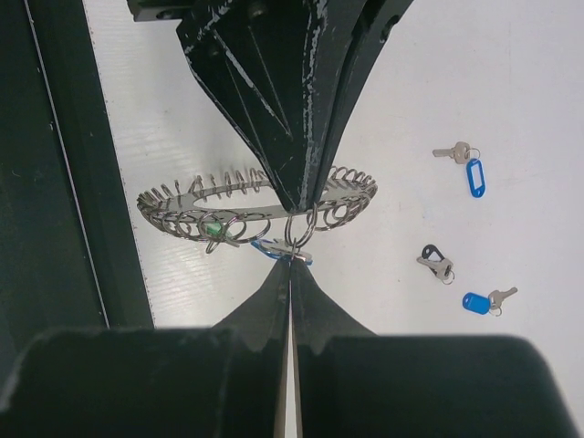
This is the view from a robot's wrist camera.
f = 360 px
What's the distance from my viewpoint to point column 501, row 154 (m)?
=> 0.435
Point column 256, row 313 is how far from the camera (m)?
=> 0.088
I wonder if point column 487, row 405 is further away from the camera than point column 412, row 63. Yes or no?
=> no
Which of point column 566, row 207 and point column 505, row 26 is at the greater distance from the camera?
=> point column 566, row 207
